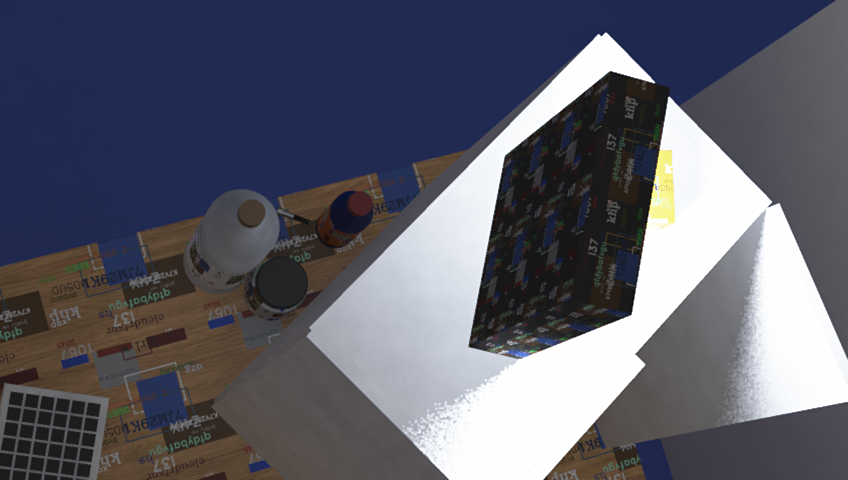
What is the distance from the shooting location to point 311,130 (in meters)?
2.894

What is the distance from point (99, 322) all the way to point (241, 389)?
31.0 cm

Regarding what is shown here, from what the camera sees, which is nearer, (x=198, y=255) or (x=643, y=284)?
(x=643, y=284)

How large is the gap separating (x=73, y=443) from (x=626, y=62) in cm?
88.7

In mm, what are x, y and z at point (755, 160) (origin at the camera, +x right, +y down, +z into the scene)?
(469, -113, 2376)

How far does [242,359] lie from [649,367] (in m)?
0.526

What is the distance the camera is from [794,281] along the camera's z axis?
5.385 ft

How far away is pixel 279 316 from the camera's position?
2.154 m

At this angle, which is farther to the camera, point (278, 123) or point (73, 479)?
point (278, 123)

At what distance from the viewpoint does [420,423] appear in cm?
151.2

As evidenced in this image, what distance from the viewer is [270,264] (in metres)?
2.108

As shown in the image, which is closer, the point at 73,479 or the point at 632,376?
the point at 632,376

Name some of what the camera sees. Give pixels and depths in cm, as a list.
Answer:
- jar [276,288]: 210.4 cm
- bottle [231,241]: 193.3 cm

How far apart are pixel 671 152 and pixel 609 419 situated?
708 mm

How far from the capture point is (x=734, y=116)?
2.402 meters

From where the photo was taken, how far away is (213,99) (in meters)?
2.862

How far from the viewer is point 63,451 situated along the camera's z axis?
2.082m

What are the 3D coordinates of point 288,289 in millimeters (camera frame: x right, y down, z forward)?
(-170, 62, 2107)
